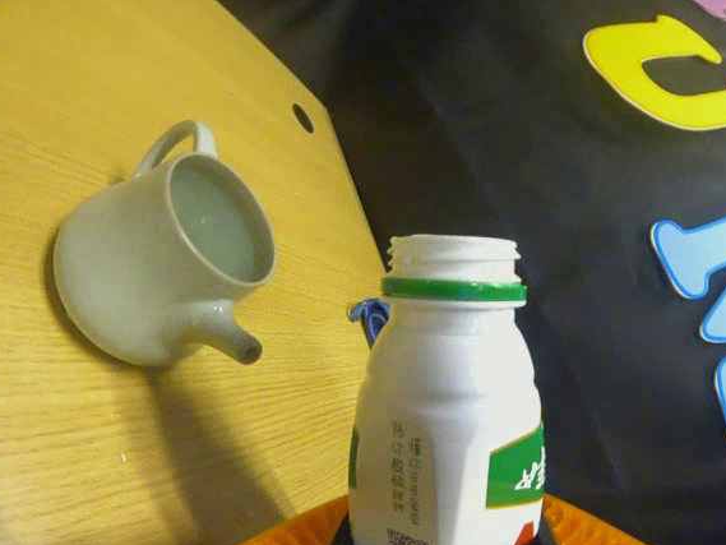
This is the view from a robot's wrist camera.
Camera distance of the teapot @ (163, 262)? Approximately 12.3 centimetres.
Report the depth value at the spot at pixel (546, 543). Approximately 8.2 centimetres.
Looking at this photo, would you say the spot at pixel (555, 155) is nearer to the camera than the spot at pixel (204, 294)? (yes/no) No.
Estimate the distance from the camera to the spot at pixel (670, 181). Approximately 41.3 centimetres.
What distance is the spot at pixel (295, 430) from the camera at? Approximately 24.7 centimetres.
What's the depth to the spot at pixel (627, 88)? Approximately 45.7 centimetres.
